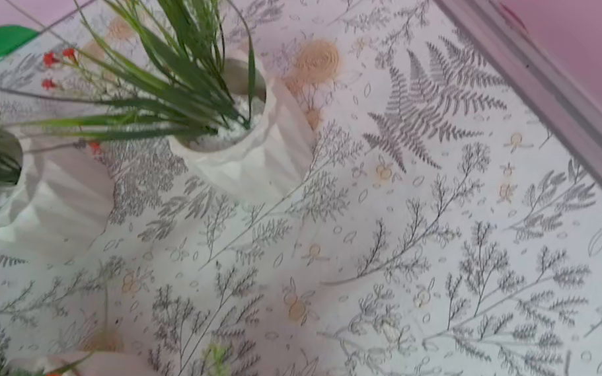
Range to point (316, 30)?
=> It's roughly 42.3 centimetres from the lens.
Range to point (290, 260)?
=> It's roughly 35.8 centimetres from the lens.
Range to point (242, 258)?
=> It's roughly 37.2 centimetres from the lens.
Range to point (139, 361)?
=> It's roughly 36.5 centimetres from the lens.
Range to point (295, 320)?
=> It's roughly 34.1 centimetres from the lens.
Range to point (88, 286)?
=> It's roughly 41.4 centimetres from the lens.
